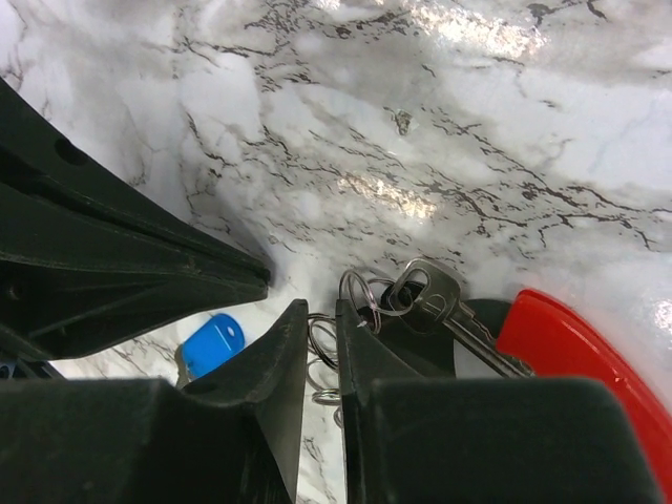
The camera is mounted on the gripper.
The silver key near (439, 301) is positioned to the gripper's right.
The horizontal offset in the image from the tool tip to the red clip near (542, 333) is 0.063 meters right.
